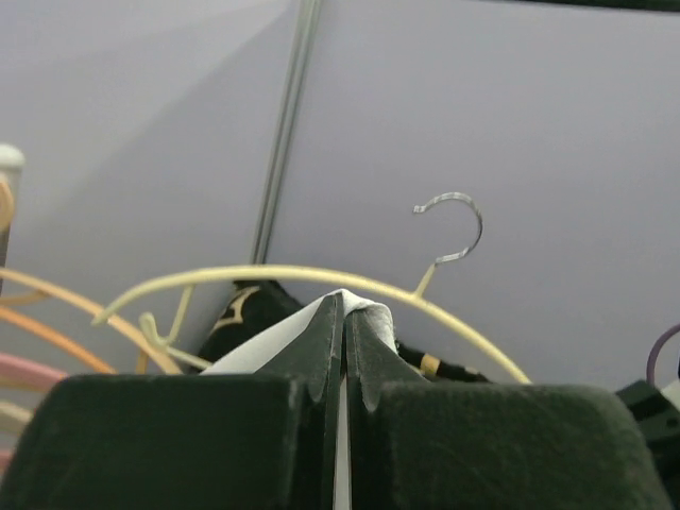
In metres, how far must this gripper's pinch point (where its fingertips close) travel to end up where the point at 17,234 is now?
0.580

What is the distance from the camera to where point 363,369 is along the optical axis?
84 millimetres

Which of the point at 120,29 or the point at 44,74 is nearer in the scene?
the point at 44,74

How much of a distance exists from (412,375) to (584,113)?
0.720 metres

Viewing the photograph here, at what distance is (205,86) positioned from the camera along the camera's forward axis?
27.71 inches

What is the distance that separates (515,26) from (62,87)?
2.241ft

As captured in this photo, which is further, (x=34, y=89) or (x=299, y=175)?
(x=299, y=175)

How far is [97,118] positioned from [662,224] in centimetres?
84.3

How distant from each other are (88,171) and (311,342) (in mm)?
624

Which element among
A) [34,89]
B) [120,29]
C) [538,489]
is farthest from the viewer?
[120,29]

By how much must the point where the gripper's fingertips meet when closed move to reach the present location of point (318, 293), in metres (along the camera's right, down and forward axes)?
(-0.061, 0.058, 0.767)

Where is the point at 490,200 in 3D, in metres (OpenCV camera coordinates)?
(0.253, -0.103, 0.729)

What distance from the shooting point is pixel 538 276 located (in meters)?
0.709

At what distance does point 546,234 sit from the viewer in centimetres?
69.5

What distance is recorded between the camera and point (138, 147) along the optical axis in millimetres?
639

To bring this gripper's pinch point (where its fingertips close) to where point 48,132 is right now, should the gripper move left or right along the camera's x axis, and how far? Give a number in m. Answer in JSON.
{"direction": "left", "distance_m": 0.384}

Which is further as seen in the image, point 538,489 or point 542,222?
point 542,222

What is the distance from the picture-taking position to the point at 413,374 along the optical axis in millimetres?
83

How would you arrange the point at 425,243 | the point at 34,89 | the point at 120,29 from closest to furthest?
the point at 34,89 → the point at 120,29 → the point at 425,243

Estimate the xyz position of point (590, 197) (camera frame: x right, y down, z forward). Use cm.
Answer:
(39.1, -9.9, 66.0)

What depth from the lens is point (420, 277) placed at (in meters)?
0.805

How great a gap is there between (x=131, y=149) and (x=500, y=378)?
0.735m

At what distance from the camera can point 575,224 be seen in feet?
2.210

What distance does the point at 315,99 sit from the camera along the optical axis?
2.826 ft

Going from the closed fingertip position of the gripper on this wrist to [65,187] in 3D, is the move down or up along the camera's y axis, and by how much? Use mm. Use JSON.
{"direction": "up", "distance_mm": 117}

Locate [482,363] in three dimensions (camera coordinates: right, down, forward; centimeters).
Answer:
(25.4, 19.5, 76.9)

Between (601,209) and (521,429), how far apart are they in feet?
2.434
